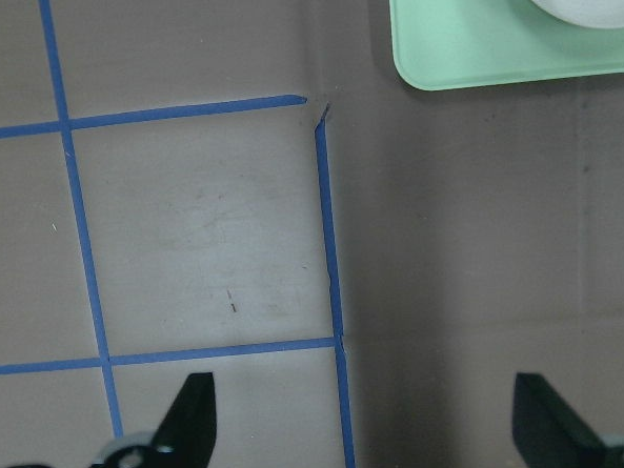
- What's the distance to point [413, 69] from the camera position in millimetres? Number only.
= 444
- Which would the camera see as farther away: point [521, 115] or point [1, 375]?
= point [1, 375]
- What's the z-distance of point [334, 171] from the camera in millimetres? Number only.
= 464
- Length of the straight line joining point [1, 375] and point [448, 389] in millimetres? Number only.
= 464
- Is point [212, 427] in front of point [448, 389], as seen from the camera?
= yes
- Checking: how far is point [482, 340] from my camera right now in millimetres? Number only.
= 493
